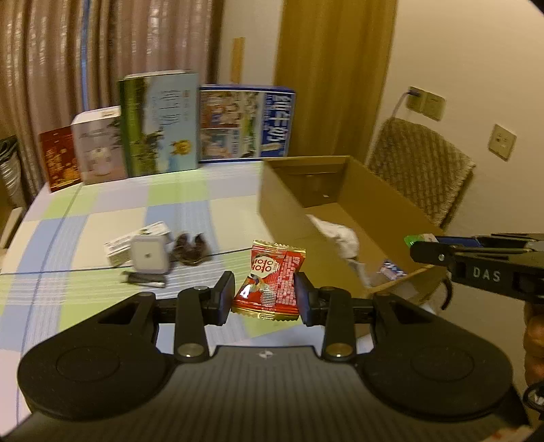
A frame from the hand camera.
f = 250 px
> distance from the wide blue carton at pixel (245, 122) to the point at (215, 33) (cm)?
98.4 centimeters.
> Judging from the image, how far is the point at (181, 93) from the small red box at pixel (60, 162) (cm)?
38.0 centimeters.
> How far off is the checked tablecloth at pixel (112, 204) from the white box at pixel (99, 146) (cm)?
16.4 centimeters.
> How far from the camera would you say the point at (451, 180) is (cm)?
64.7 centimeters.
